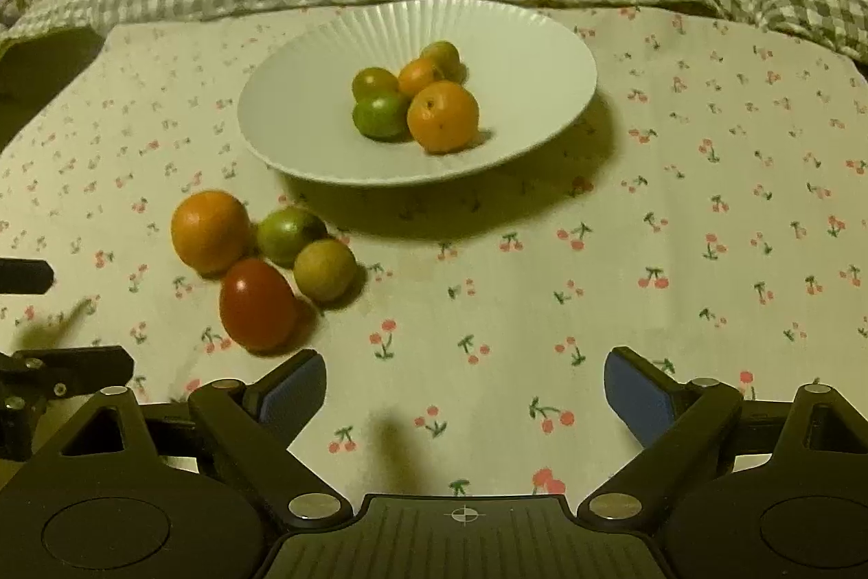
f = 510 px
The large orange at column 444, row 112 vs the yellow fruit at column 326, row 268: which one is larger in actual size?

The large orange.

The large orange at column 444, row 112 is the target. Which way does the cherry-print cloth at column 738, row 218 have to move in the image to reach it, right or left?

Left.

Getting the cherry-print cloth at column 738, row 218 to the white ribbed plate at column 532, row 73 means moving it which way on screen, right or left?

Left.

The cherry-print cloth at column 738, row 218 stays put; if you carried the yellow fruit at column 326, row 268 there, would you move it right or left across the image?

Right.

To put the cherry-print cloth at column 738, row 218 at the white ribbed plate at column 532, row 73, which way in the frame must it move? Answer with up or down.

Up.

